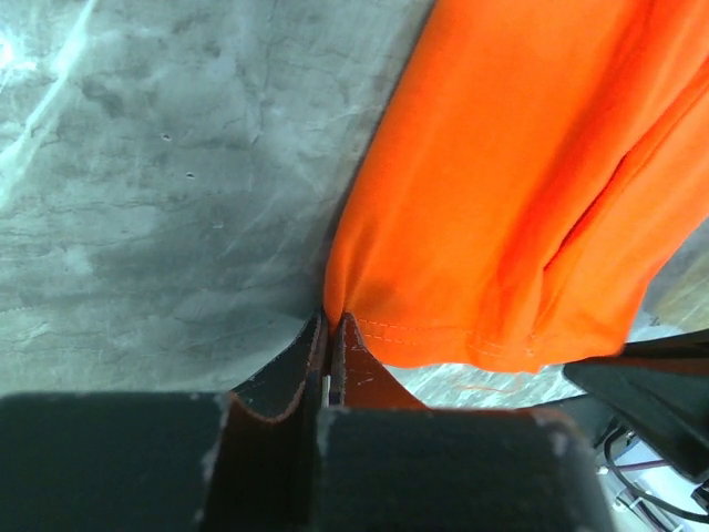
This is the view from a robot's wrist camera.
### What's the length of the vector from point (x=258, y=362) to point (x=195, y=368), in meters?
0.022 meters.

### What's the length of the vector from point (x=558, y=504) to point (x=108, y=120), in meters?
0.101 meters.

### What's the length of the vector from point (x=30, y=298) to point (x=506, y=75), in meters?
0.141 meters.

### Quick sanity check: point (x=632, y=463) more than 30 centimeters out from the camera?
Yes.

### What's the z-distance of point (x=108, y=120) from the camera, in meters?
0.090 meters.

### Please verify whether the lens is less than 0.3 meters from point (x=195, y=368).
Yes.

